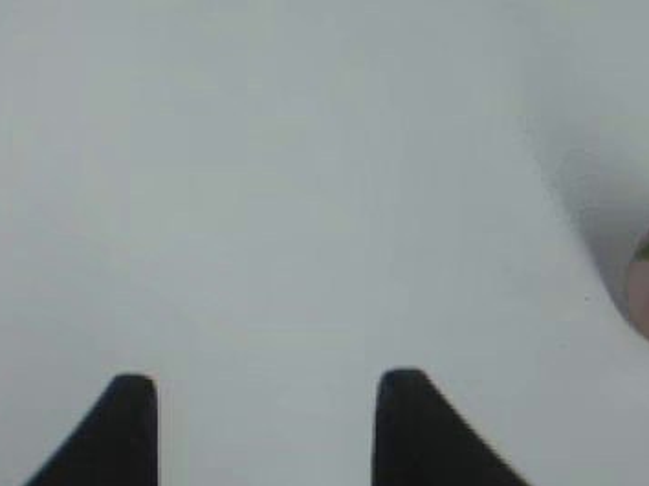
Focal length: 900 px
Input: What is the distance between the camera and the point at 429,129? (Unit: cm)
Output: 53.3 centimetres
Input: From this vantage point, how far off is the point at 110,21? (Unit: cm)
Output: 58.1 centimetres
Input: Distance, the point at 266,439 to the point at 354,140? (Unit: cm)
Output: 20.1 centimetres
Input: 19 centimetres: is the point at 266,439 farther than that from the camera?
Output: yes
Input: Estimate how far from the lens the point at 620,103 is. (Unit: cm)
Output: 56.6 centimetres
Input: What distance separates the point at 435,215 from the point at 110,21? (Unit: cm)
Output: 25.8 centimetres
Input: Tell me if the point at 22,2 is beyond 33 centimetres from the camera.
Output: yes
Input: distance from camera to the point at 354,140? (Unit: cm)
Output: 52.1 centimetres
